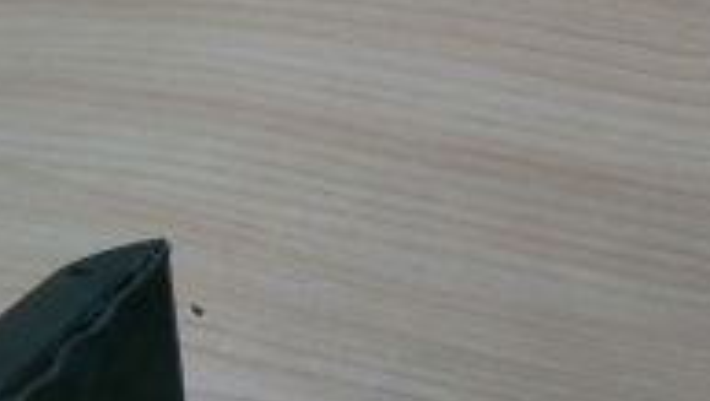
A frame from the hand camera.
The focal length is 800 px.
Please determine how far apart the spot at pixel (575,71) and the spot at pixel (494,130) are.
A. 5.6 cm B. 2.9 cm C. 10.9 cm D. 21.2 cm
B. 2.9 cm
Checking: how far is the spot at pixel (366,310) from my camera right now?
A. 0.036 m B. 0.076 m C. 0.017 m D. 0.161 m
D. 0.161 m
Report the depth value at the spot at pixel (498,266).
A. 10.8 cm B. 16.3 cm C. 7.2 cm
B. 16.3 cm
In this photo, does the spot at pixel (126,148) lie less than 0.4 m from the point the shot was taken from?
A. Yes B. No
A. Yes
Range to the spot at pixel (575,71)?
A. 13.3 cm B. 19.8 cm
B. 19.8 cm
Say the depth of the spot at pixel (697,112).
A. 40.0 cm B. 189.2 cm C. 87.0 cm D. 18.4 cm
D. 18.4 cm
